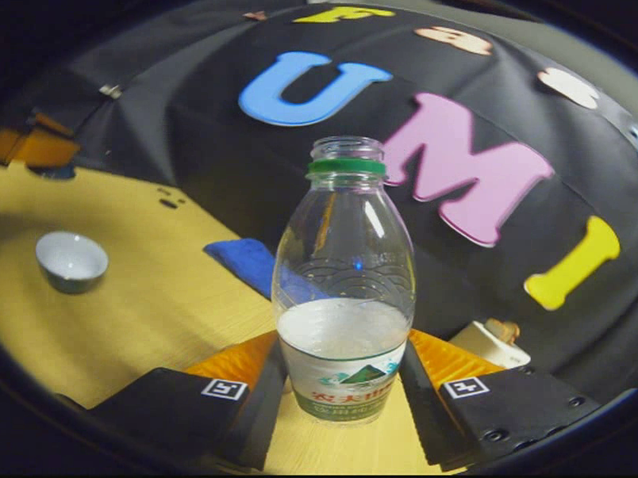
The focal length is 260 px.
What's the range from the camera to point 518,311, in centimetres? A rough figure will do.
I'd say 50cm.
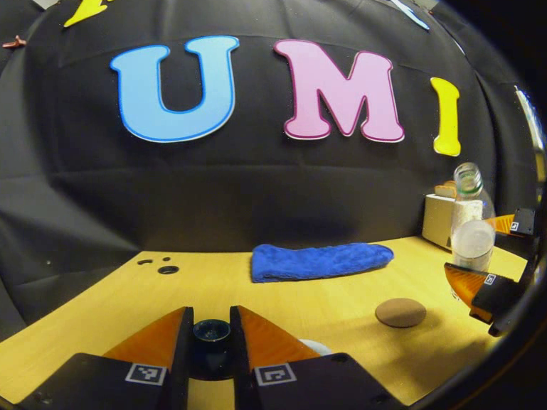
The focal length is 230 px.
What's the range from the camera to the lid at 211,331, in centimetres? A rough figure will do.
I'd say 12cm.
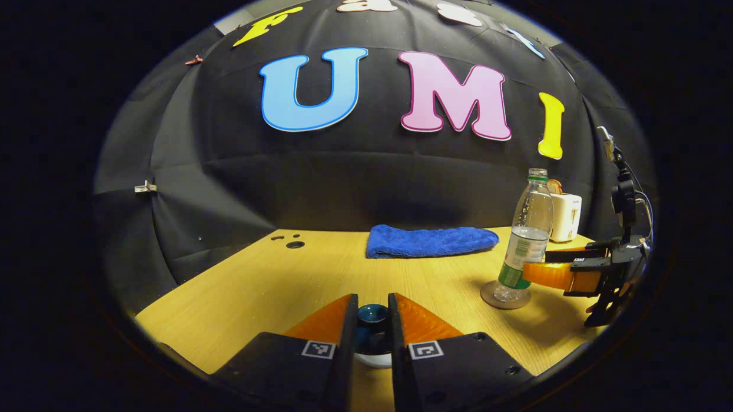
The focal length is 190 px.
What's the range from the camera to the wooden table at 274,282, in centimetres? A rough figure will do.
I'd say 31cm.
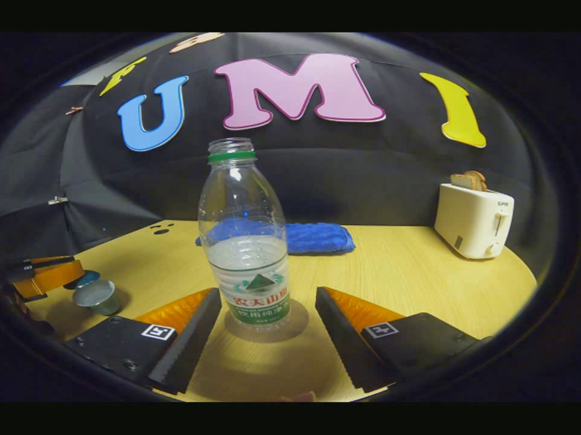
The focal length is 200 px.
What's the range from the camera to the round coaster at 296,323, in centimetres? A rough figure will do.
I'd say 19cm.
